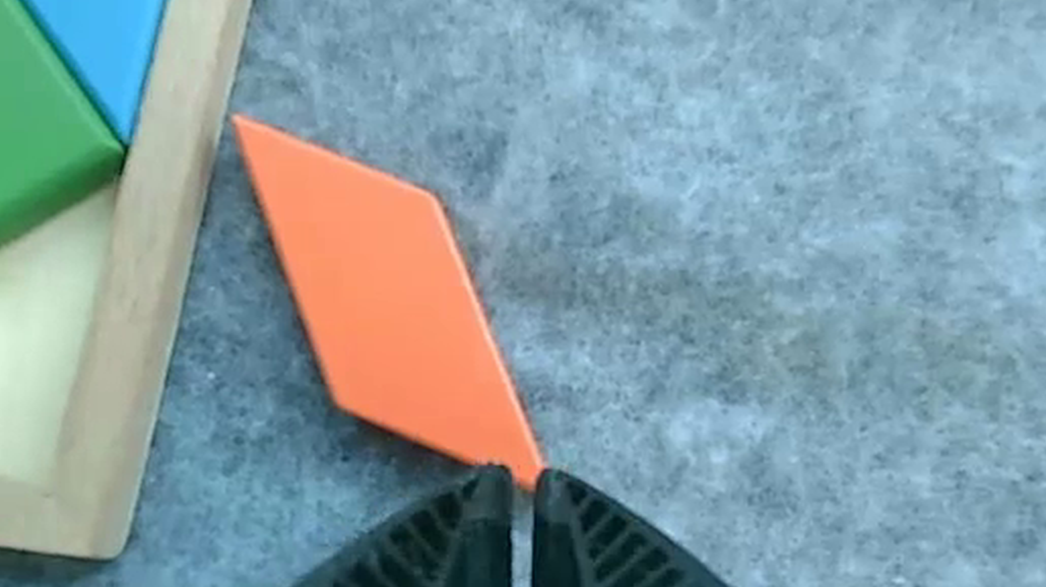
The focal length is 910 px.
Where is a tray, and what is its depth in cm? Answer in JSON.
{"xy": [157, 236], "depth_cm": 13.8}
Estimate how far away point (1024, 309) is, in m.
0.15
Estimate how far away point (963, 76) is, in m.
0.16
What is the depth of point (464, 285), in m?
0.14
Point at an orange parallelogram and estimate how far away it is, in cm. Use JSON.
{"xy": [380, 301], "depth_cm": 13.5}
